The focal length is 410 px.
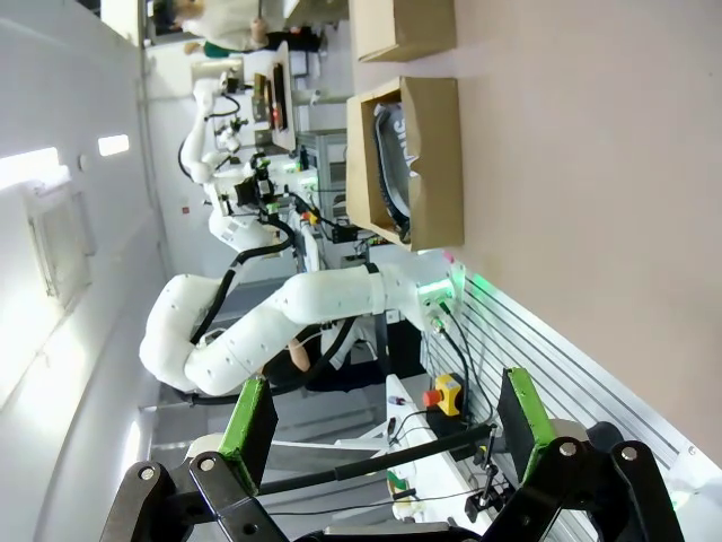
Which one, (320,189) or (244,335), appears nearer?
(244,335)

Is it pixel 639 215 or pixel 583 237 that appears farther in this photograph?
pixel 583 237

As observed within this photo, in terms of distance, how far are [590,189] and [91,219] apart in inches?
147.13

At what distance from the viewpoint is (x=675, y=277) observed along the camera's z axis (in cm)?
25.9

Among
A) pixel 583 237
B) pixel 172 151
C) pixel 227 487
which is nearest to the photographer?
pixel 227 487

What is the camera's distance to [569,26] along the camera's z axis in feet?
0.991

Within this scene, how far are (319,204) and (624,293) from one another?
2.136 meters

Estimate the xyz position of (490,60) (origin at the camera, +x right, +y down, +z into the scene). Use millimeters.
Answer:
(155, -264, 435)

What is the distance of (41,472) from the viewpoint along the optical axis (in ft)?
5.166

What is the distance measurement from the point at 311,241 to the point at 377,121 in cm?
192.0

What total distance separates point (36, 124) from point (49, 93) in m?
0.358

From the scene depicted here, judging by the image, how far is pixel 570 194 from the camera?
366 millimetres

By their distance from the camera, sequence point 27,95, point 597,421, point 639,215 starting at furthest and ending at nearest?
point 27,95
point 597,421
point 639,215

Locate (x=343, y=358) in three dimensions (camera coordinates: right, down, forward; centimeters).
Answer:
(-13.2, 57.2, 292.0)

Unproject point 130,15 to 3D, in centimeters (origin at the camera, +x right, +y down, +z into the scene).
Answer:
(-298.5, -339.3, 392.9)

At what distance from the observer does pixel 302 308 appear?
83.6 cm

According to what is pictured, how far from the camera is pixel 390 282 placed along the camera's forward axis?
0.902 meters

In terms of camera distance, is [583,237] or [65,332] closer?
[583,237]

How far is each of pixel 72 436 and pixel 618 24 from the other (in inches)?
122.18

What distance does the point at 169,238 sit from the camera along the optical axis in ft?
18.489

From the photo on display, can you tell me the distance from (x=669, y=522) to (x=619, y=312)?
0.313 m

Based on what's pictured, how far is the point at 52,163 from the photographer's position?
7.481ft

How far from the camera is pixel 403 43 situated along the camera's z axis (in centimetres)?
47.0
